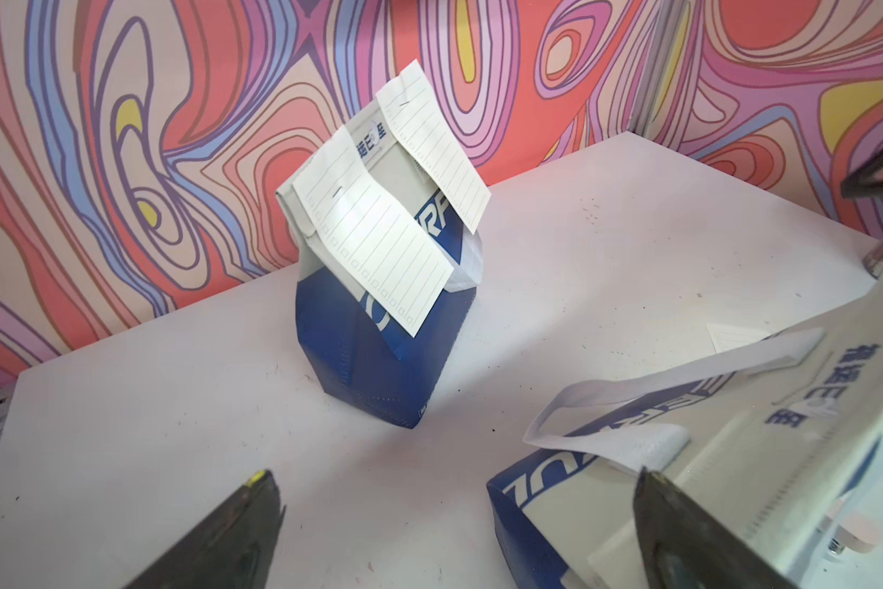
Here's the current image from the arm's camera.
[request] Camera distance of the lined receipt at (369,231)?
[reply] Maybe 26 cm.
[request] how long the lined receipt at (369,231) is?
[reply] I'd say 14 cm.
